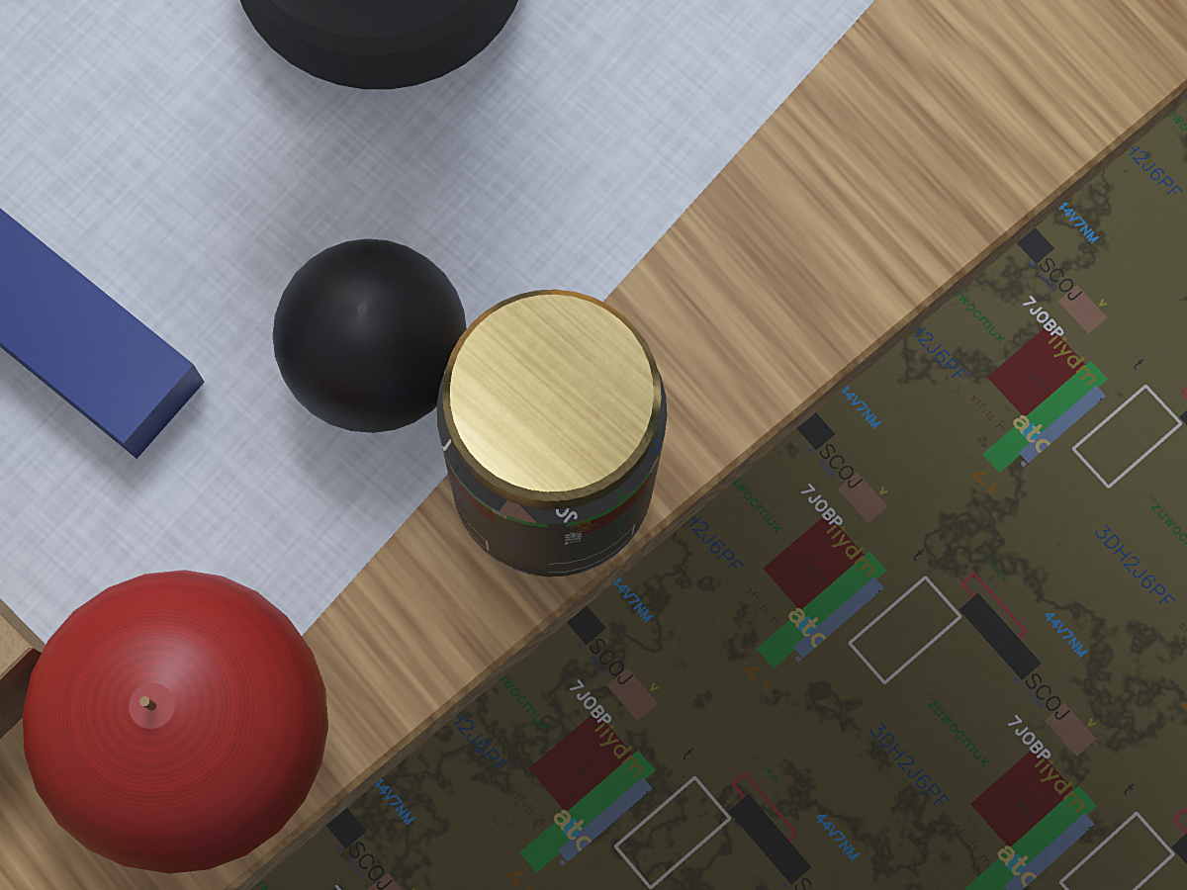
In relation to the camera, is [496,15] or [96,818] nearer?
[96,818]

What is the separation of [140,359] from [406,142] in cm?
10.9

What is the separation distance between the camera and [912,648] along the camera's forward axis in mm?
1507

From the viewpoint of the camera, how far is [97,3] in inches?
27.13

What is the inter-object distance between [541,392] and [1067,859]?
102.7 cm

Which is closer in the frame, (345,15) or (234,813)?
(234,813)

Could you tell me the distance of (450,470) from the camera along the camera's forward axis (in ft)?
1.890

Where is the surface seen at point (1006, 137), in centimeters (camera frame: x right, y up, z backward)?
(13.0, 9.7, -68.4)

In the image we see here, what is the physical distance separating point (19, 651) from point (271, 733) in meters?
0.077

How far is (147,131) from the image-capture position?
0.680m

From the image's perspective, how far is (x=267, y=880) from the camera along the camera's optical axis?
4.804 ft

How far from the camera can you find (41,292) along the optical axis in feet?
2.118

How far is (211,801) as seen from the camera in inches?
22.31

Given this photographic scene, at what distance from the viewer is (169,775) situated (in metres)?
0.562

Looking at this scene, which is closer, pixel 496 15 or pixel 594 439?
pixel 594 439

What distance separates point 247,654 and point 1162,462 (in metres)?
1.086

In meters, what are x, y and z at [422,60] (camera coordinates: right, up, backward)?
(-0.052, 0.117, -0.664)

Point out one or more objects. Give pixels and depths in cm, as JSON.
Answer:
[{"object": "ball", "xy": [367, 334], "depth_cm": 60.8}]
